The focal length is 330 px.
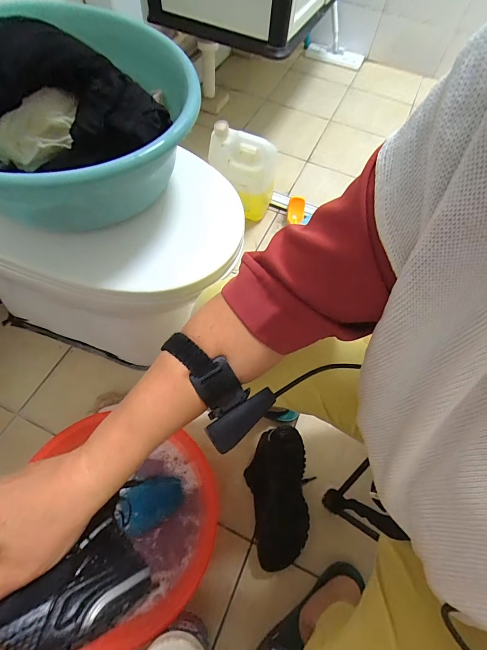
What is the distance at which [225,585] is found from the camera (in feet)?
2.17

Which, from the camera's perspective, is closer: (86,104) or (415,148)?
(415,148)

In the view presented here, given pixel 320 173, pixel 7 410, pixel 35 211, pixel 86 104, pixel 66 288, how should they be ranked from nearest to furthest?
pixel 86 104 → pixel 35 211 → pixel 66 288 → pixel 7 410 → pixel 320 173

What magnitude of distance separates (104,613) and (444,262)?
0.32 metres

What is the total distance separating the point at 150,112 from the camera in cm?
37.6

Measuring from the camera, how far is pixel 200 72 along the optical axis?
1.21m

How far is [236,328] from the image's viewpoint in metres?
0.28

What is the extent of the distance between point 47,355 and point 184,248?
0.57 meters

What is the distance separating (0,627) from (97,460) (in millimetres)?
108

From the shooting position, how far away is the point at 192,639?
49.3 cm

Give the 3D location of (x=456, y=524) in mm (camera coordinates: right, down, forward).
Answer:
(148, 138, 226)

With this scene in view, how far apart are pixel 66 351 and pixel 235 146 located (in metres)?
0.70

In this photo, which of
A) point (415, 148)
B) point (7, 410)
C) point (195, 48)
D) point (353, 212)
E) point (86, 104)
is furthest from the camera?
point (195, 48)

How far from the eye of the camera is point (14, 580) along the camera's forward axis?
0.694 feet

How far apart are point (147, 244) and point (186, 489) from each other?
49.6 centimetres

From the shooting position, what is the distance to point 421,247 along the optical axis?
178mm

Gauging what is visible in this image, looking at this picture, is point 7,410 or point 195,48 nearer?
point 7,410

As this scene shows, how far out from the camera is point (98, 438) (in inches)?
9.85

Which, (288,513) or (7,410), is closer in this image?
(288,513)

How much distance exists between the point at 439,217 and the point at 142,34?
1.629 ft

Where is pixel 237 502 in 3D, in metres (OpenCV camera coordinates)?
(-0.013, 0.390, 0.718)

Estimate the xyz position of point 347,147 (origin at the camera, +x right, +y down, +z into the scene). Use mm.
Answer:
(405, -688, 1267)

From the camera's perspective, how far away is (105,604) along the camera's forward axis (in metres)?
0.23
